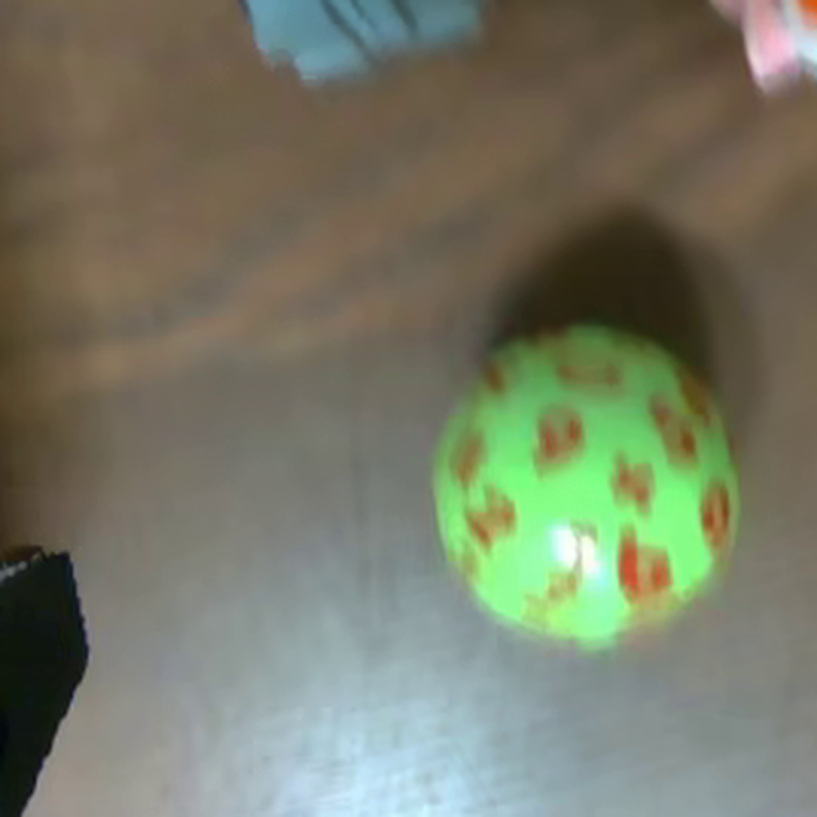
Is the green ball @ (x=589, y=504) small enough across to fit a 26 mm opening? no
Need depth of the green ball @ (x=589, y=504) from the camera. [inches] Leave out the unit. 7.3
